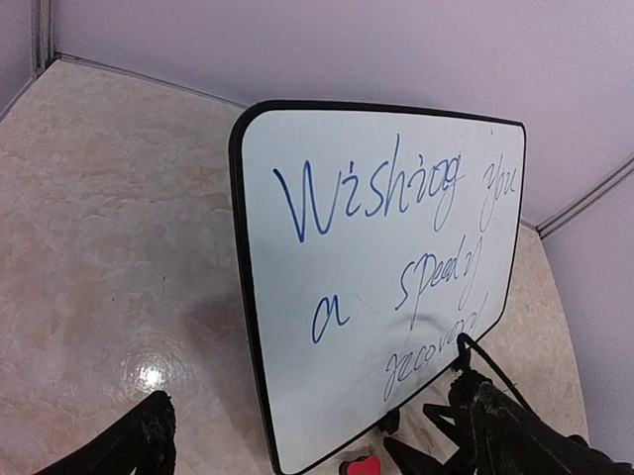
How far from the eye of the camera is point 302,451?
10.12 inches

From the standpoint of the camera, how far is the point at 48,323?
0.25 m

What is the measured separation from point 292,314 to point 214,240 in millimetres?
196

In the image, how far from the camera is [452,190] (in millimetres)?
303

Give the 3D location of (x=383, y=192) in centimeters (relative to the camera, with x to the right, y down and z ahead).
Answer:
(4.6, -3.2, 24.3)

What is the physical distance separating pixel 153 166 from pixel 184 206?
7.0 centimetres

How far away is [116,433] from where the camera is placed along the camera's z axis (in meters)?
0.07

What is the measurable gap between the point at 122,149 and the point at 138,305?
0.20 meters

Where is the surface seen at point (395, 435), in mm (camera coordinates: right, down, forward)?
(88, 224, 346)

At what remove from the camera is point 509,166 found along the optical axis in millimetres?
384

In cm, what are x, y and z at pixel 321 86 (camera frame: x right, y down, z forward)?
(0.6, -24.1, 52.2)

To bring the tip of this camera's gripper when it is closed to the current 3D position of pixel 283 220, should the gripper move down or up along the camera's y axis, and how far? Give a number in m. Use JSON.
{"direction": "up", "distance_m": 0.061}

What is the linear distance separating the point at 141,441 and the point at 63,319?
10.49 inches

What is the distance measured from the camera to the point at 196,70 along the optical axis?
487 mm

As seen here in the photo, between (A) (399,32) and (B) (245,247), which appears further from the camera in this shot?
(A) (399,32)

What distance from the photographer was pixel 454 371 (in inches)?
17.02

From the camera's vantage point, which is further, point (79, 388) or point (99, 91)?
point (99, 91)

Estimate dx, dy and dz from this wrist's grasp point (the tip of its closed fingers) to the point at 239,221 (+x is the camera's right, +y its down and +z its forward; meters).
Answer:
(-0.042, -0.059, 0.084)

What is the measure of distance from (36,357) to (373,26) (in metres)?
0.57

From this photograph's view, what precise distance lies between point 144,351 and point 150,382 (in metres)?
0.03

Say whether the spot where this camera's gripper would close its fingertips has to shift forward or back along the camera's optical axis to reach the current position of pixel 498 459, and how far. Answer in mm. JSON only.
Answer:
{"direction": "back", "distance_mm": 20}

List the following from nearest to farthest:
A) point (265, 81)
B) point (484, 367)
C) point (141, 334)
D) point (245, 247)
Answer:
point (245, 247) < point (141, 334) < point (484, 367) < point (265, 81)

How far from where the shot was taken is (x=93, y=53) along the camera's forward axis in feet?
1.43

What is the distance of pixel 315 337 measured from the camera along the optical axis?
23.4cm

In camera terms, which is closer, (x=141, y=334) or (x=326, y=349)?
(x=326, y=349)

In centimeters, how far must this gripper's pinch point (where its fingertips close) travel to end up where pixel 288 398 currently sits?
15.2

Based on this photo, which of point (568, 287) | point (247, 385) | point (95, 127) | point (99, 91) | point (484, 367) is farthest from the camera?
point (568, 287)
